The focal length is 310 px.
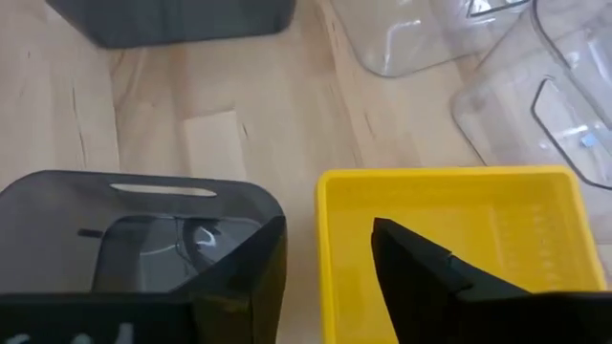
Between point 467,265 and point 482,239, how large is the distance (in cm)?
19.2

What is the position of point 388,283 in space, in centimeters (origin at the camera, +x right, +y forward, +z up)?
(2.5, 9.1, -3.2)

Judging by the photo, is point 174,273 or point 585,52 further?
point 585,52

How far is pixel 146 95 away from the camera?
251 millimetres

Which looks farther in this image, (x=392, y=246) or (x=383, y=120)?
(x=383, y=120)

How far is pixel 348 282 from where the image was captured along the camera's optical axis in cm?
22.0

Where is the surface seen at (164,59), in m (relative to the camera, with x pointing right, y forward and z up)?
(-0.117, 0.261, 0.097)

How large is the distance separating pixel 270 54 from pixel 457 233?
211mm

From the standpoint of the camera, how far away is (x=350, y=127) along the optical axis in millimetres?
258

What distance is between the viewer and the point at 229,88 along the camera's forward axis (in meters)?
0.259

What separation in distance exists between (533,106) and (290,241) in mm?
250

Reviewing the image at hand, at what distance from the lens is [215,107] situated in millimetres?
253

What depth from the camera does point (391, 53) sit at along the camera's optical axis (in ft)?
0.921

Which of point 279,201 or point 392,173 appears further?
point 279,201

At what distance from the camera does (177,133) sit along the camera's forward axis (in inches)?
9.62

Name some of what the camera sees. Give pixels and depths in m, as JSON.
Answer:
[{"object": "dark grey basket", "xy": [144, 229], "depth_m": 0.221}]

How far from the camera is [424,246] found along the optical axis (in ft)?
0.265

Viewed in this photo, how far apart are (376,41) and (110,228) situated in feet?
0.877
